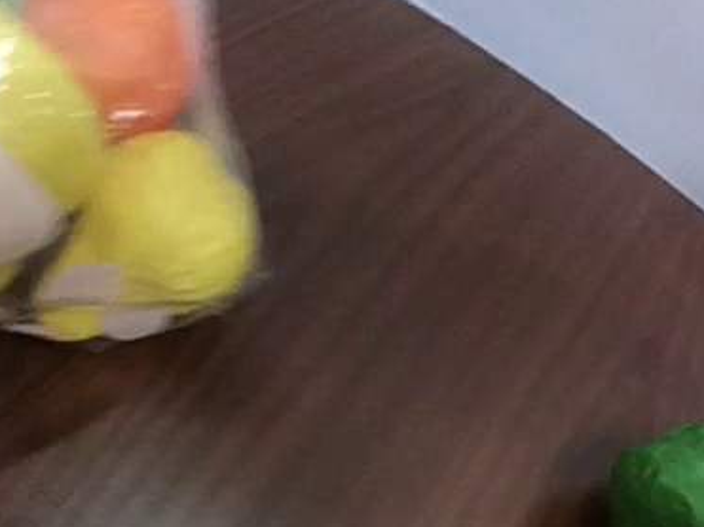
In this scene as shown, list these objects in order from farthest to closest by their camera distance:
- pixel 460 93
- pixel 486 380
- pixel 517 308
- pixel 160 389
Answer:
pixel 460 93 → pixel 517 308 → pixel 486 380 → pixel 160 389

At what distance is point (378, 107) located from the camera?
14.75 inches

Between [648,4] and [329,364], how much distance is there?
0.37 m

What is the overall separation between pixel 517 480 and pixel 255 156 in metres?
0.20

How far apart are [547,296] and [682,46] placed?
0.26 meters

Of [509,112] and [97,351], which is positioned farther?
[509,112]

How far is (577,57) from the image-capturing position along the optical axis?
0.48 m

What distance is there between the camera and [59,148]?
5.49 inches

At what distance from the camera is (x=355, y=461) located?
234mm

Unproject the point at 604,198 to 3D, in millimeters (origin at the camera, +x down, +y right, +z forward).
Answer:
(-45, 161, 389)

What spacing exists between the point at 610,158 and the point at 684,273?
0.10m

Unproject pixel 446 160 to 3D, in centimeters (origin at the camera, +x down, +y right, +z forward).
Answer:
(-6.0, 5.4, 36.2)

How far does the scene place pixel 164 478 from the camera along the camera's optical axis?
211mm

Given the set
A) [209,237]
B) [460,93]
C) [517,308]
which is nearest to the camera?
[209,237]

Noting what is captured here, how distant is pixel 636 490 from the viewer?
8.27 inches

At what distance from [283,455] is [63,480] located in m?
0.08

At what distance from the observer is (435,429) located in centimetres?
25.2

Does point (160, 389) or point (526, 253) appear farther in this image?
point (526, 253)

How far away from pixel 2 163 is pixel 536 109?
14.76 inches

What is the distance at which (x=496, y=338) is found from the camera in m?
0.29

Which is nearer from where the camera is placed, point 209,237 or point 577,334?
point 209,237

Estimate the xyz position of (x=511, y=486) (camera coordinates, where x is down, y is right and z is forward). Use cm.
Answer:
(9.1, 6.4, 24.4)

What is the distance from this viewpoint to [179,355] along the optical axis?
243 millimetres
